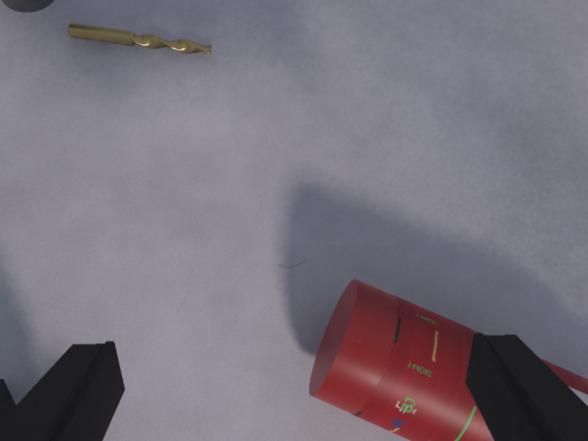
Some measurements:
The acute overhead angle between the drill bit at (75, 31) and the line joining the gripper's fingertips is 6 deg.
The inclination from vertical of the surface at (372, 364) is 73 deg.
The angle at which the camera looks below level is 71 deg.
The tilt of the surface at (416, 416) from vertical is 47 deg.
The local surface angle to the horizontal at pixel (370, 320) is 17 deg.
